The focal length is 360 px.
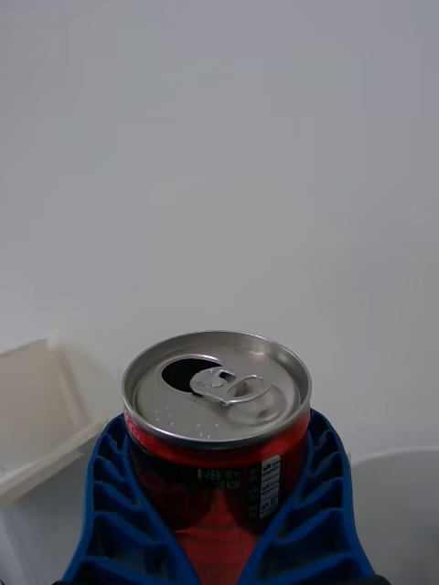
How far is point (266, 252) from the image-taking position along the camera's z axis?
1.440 feet

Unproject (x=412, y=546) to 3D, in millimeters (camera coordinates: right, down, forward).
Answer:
(181, 237, 332)

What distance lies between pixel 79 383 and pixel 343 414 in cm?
61.5

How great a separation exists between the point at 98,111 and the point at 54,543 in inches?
46.10

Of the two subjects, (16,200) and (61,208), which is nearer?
(61,208)

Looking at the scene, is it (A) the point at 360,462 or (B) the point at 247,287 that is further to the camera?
(B) the point at 247,287

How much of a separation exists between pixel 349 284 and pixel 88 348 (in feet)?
1.888

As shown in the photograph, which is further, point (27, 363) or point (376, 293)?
point (27, 363)

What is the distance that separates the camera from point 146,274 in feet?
1.949

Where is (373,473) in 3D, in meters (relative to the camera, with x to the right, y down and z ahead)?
(0.150, 0.173, 0.342)

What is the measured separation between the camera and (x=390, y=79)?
0.332 metres

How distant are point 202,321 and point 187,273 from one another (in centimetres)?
7.5

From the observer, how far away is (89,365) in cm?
77.2

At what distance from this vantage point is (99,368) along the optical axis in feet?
2.472

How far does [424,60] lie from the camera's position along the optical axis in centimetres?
31.9

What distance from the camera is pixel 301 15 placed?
368 millimetres

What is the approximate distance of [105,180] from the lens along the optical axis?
0.605 meters

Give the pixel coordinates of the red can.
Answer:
(217, 430)
